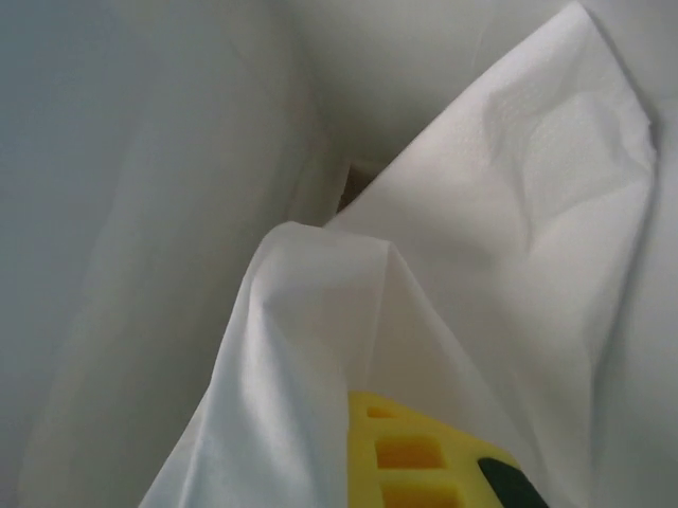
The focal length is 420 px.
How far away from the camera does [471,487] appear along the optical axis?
5.6cm

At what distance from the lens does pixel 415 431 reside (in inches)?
2.79

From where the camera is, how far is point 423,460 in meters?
0.070

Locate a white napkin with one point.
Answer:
(509, 212)

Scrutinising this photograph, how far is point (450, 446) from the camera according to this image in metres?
0.067

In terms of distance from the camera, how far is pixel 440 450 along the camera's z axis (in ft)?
0.221
